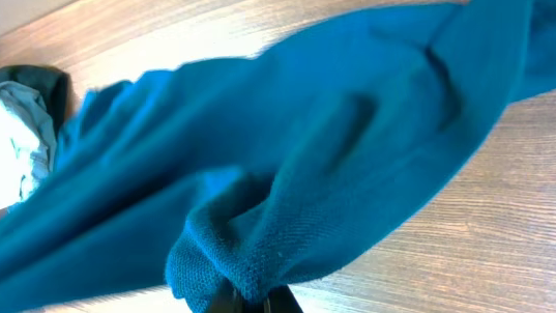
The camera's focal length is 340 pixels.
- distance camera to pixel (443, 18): 32.9cm
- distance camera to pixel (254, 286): 7.9cm
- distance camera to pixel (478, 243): 33.7cm
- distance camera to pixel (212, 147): 38.3cm
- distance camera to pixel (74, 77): 60.1cm
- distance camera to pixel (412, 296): 36.8cm
